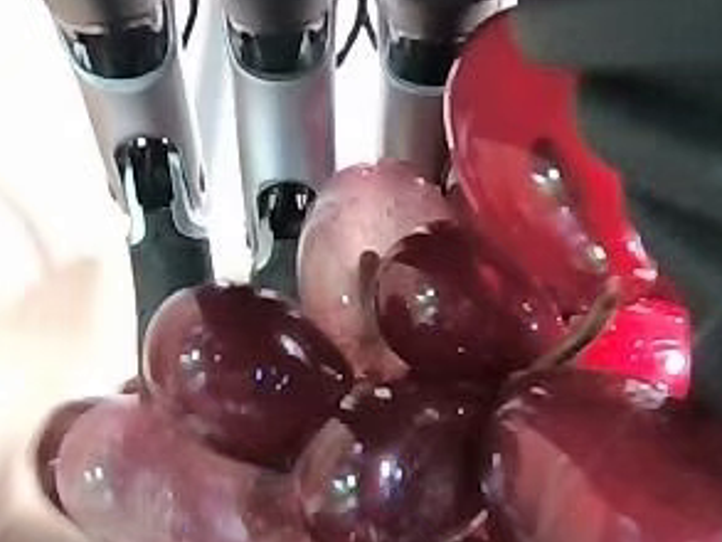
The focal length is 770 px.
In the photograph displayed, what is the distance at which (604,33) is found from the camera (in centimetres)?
5.8

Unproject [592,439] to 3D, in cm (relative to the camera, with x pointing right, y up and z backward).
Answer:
(2.1, -1.6, -7.0)

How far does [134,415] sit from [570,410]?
0.06 meters

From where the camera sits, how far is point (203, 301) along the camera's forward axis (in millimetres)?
94

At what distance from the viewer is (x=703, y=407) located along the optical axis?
0.07 metres

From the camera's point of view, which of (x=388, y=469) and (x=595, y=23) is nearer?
(x=595, y=23)

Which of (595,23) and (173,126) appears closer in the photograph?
(595,23)

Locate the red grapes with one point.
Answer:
[415,528]

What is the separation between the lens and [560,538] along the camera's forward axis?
2.67 inches

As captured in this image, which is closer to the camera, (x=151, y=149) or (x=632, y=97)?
(x=632, y=97)

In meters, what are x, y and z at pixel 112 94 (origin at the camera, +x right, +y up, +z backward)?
(-0.036, 0.025, -0.118)

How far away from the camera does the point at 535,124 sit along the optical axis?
97mm

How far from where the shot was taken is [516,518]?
0.07 metres

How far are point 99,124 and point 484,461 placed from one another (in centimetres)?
8.0

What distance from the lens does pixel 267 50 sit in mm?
121

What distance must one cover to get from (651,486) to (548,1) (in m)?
0.04

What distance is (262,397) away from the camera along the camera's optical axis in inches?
3.45
